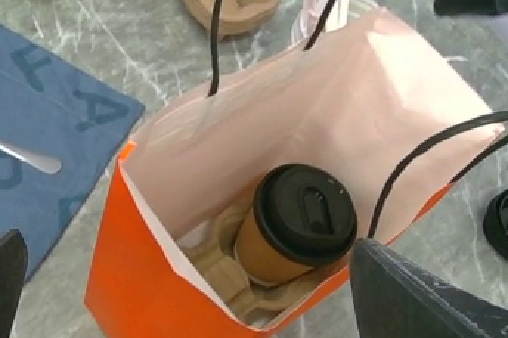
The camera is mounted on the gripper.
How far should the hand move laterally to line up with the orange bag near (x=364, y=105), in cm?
Approximately 11.6 centimeters to the right.

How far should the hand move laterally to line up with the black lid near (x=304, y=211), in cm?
Approximately 7.8 centimeters to the right.

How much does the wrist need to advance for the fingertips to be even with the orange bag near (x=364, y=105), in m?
Around 0.231 meters to go.

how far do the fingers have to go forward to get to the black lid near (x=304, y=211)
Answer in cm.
Something like 18.6 centimeters.

